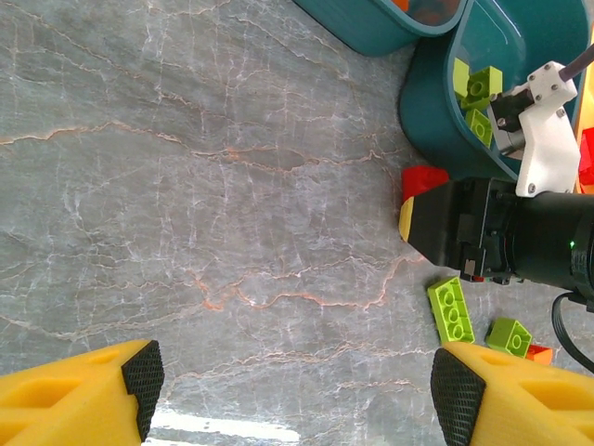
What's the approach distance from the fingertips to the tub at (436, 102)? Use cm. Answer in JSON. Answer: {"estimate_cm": 22.0}
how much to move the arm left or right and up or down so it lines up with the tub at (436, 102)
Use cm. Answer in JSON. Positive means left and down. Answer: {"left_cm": -10.5, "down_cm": -3.5}
